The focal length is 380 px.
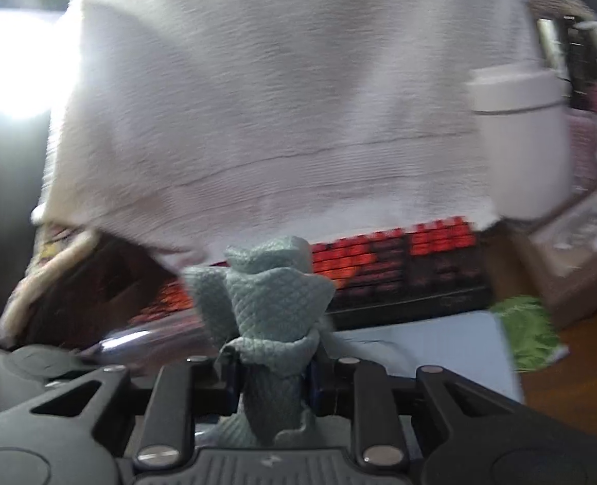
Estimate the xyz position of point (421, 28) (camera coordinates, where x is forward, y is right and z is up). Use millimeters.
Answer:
(321, 124, 211)

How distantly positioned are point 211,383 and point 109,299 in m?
0.346

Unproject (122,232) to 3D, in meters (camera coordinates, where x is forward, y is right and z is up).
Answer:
(0.388, -0.192, 0.012)

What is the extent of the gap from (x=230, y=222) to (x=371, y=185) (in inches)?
6.47

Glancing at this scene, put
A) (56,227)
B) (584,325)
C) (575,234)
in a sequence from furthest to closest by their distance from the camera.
(56,227)
(575,234)
(584,325)

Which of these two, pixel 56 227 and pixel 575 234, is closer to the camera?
pixel 575 234

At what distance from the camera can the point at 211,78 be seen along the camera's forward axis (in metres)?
0.370

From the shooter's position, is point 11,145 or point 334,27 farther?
point 11,145

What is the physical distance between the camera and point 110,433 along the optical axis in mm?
64

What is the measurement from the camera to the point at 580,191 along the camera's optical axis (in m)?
0.258

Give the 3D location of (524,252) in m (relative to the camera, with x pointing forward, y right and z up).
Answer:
(0.258, 0.175, -0.006)

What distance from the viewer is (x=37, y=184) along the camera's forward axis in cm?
43.1

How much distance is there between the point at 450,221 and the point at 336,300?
0.136m

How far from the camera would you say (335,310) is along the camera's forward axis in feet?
0.904

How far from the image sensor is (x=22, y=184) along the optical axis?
1.354 feet

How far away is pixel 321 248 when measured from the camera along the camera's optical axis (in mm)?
373

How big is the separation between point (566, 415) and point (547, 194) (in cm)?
20.0

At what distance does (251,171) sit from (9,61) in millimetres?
421

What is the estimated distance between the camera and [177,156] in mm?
396

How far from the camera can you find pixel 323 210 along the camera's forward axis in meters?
0.421

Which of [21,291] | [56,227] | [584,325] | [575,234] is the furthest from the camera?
[56,227]

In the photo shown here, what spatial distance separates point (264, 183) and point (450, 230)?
204mm

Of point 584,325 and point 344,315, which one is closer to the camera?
point 584,325
